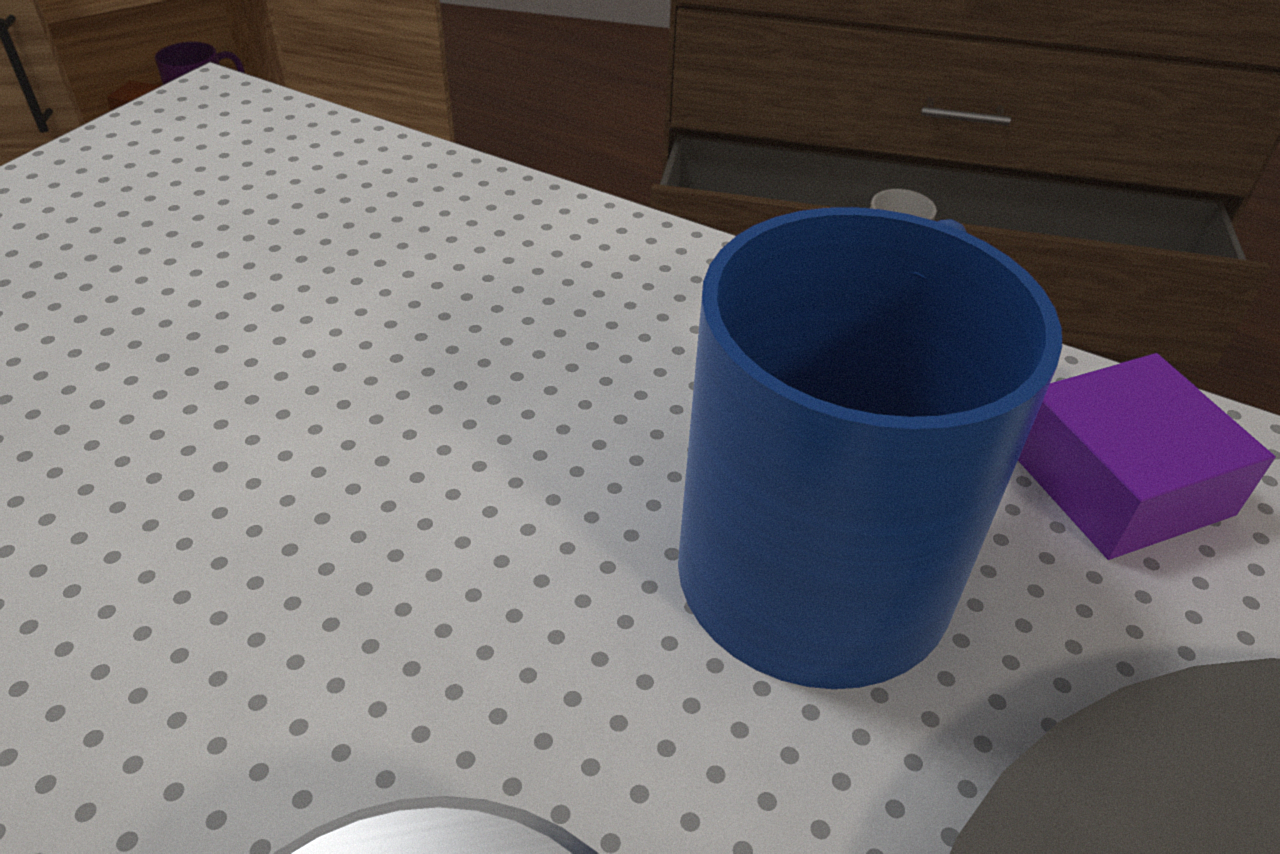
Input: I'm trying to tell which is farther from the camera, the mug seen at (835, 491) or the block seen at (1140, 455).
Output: I'd go with the block.
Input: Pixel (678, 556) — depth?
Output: The camera is 26.1 cm from pixel (678, 556).
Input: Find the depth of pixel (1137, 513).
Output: About 25.1 cm from the camera.
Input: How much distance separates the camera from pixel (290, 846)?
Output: The depth is 17.3 cm.
